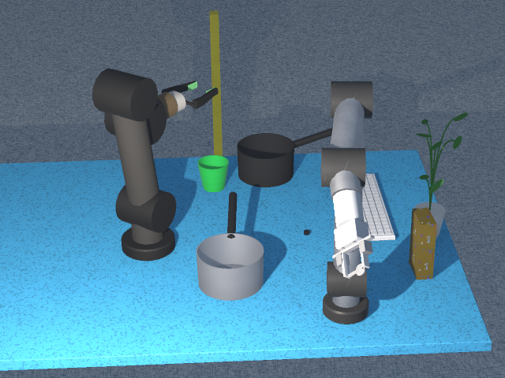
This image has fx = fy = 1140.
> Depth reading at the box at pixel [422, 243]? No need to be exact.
Approximately 9 ft
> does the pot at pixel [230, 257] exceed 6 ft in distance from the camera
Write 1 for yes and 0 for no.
1
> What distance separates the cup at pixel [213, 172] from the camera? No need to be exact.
Approximately 11 ft
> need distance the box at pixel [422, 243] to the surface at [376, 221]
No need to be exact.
Approximately 1 ft
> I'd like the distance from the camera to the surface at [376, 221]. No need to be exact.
Approximately 10 ft
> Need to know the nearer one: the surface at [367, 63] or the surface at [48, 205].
The surface at [48, 205]
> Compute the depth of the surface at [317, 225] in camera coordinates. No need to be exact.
Approximately 10 ft
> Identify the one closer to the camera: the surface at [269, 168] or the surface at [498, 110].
The surface at [269, 168]
